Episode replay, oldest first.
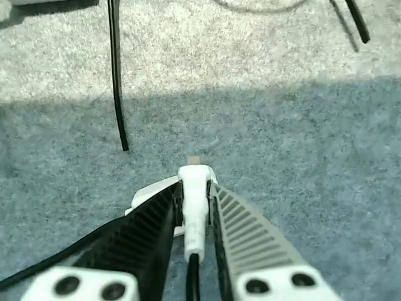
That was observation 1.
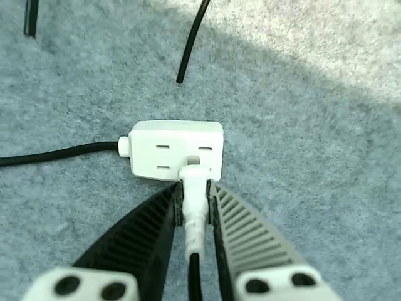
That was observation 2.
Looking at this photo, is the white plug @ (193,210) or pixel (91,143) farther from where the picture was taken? pixel (91,143)
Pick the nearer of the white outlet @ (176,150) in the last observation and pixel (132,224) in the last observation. pixel (132,224) in the last observation
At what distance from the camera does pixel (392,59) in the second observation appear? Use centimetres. ~16.6 cm
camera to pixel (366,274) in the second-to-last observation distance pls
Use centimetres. ~20.2 cm
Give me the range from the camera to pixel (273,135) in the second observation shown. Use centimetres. ~17.5 cm
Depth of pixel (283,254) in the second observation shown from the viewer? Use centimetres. ~8.6 cm
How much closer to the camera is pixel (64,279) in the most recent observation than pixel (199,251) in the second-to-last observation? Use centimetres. 4.3 cm
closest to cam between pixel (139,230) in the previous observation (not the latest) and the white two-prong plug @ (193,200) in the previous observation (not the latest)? pixel (139,230) in the previous observation (not the latest)
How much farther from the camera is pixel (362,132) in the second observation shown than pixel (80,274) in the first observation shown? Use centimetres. 10.4 cm
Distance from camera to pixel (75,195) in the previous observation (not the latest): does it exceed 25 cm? no
